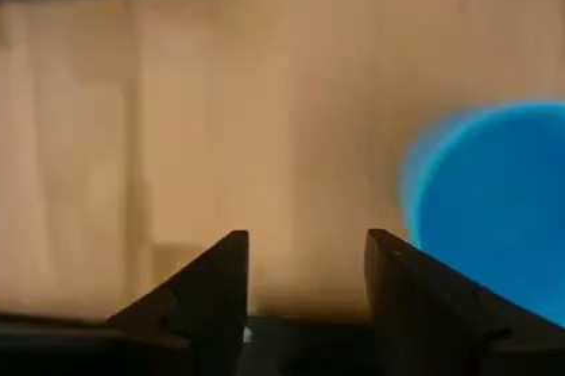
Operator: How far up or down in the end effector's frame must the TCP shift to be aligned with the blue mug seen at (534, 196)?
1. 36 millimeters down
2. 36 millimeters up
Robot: 1
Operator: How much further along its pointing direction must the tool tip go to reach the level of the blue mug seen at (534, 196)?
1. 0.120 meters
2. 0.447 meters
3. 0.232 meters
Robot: 1
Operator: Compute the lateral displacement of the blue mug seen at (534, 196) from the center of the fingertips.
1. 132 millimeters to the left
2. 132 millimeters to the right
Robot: 2
